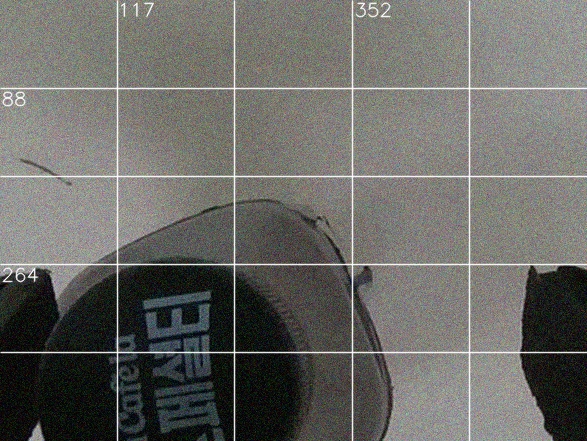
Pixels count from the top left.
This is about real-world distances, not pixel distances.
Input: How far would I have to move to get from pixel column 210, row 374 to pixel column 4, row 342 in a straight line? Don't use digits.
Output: Three centimetres.
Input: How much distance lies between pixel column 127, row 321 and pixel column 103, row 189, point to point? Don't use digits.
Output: Eighteen centimetres.
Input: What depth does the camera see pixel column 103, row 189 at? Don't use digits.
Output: Twenty-seven centimetres.
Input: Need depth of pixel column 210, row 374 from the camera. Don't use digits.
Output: Ten centimetres.
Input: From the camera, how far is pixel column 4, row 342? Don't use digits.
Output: Ten centimetres.
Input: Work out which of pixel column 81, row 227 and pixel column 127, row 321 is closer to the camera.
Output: Pixel column 127, row 321.
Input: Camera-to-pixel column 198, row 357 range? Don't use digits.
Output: Ten centimetres.
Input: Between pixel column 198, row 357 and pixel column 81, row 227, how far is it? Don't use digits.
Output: Nineteen centimetres.
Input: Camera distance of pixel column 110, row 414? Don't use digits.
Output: Ten centimetres.
